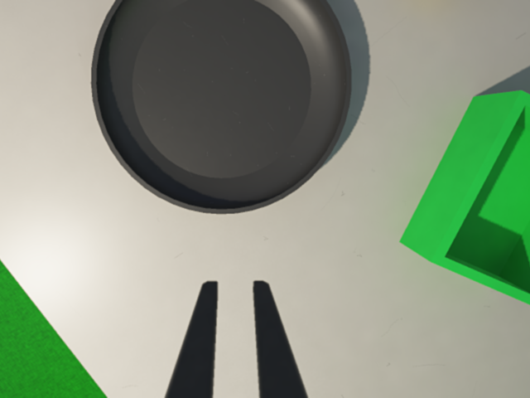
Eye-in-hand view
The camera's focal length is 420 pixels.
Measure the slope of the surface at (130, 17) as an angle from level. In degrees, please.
37 deg

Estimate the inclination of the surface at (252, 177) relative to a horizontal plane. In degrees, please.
23 deg

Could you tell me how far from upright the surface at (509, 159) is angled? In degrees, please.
90 deg

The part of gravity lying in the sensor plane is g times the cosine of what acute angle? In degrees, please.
79 deg

